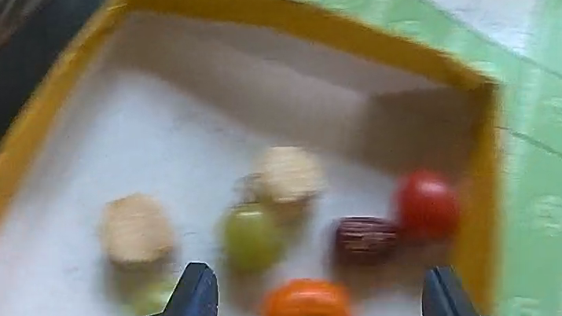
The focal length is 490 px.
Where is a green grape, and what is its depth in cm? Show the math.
Location: (251, 232)
Edges: (243, 204), (260, 270)
Span in the image = sqrt((260 - 243)^2 + (270 - 204)^2) = 68 px
True span ≈ 2.7 cm
Distance from the camera = focal length * true span / span in the image = 490 * 2.7 / 68 = 19.5 cm
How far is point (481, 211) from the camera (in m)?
0.188
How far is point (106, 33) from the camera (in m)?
0.208
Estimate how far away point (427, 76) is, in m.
0.218
